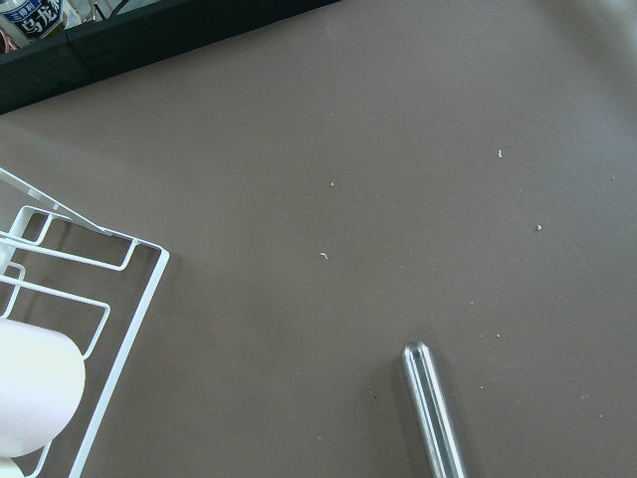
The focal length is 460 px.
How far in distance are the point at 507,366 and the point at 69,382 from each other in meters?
0.300

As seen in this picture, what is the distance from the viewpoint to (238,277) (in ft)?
1.242

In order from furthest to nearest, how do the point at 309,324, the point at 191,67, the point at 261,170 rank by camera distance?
the point at 191,67 → the point at 261,170 → the point at 309,324

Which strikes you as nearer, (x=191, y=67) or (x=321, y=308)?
(x=321, y=308)

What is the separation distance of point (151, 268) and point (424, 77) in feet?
0.966

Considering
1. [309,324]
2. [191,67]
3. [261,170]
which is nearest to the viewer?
[309,324]

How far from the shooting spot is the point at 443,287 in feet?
1.214

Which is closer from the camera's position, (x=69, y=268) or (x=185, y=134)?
(x=69, y=268)

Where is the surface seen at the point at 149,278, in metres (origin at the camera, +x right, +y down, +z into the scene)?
(-0.139, 0.030, 0.380)

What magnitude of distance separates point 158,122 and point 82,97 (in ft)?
0.266

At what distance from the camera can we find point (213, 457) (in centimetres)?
34.2

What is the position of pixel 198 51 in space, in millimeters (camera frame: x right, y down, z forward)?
(-115, -182, 442)

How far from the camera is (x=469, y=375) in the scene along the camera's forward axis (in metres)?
0.351

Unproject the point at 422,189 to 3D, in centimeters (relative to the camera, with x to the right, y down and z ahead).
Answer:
(8.8, -4.4, 39.4)

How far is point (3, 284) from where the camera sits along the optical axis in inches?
14.99

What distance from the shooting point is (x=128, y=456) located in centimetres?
34.4

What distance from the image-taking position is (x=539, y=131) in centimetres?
40.4

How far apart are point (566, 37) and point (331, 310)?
13.22 inches

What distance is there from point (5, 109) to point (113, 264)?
0.631ft

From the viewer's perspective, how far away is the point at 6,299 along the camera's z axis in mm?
377

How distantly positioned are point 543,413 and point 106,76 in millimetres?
471

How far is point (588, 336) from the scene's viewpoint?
0.355 metres
